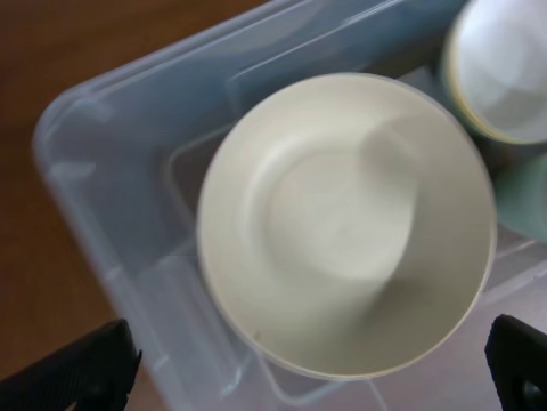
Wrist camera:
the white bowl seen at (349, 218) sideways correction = 2.7 centimetres right.
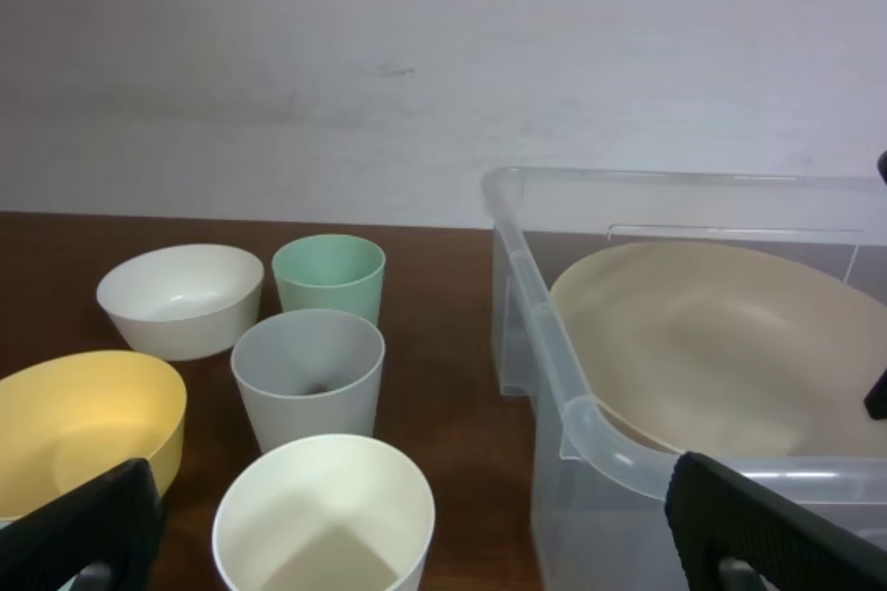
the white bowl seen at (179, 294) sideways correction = 20.5 centimetres left.
